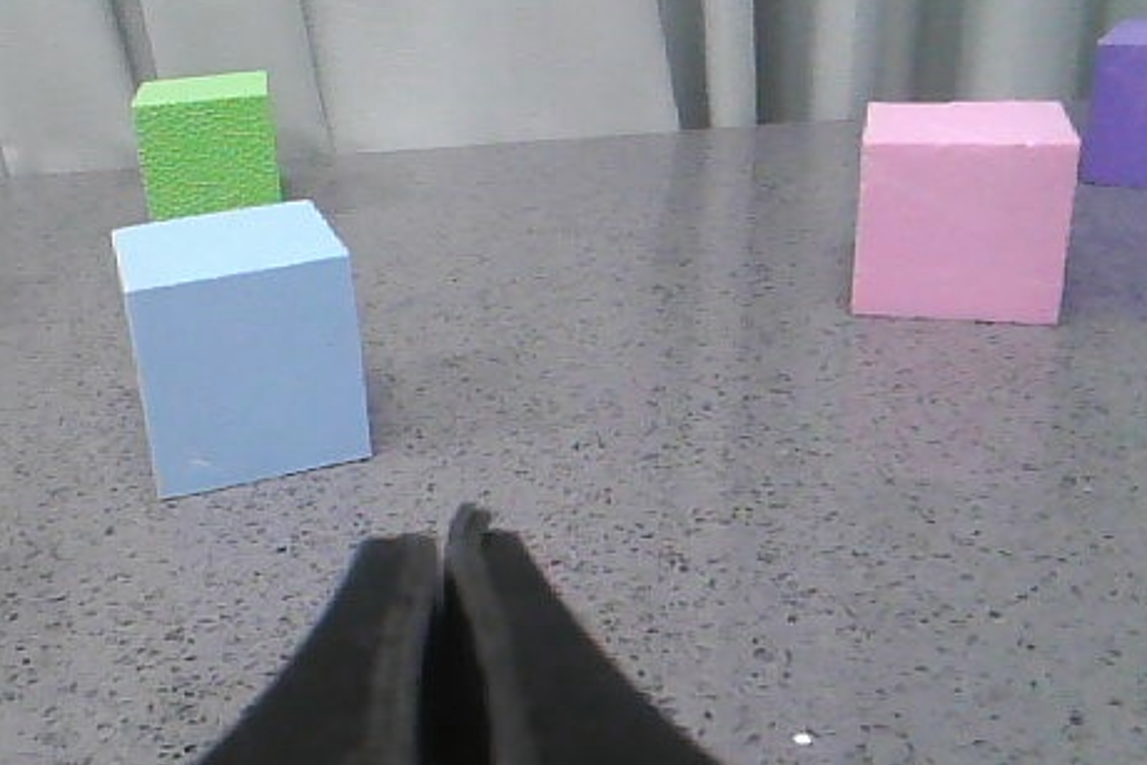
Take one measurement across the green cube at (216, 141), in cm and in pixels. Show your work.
True size ≈ 5.9 cm
Opposite edges: (141, 152), (272, 133)
Size in pixels = √((272 − 141)² + (152 − 133)²) = 132 px
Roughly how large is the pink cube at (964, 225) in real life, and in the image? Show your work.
True size ≈ 7.6 cm
Opposite edges: (960, 317), (971, 103)
Size in pixels = √((971 − 960)² + (317 − 103)²) = 214 px
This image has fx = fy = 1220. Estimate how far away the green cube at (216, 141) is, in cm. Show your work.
Distance from the camera = focal length × true size / size in pixels = 1220 × 5.9 / 132 = 54.5 cm
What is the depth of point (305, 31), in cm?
67.0
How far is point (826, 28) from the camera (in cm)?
68.4
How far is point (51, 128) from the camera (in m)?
0.688
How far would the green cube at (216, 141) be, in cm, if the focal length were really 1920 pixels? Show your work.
Distance from the camera = focal length × true size / size in pixels = 1920 × 5.9 / 132 = 85.8 cm
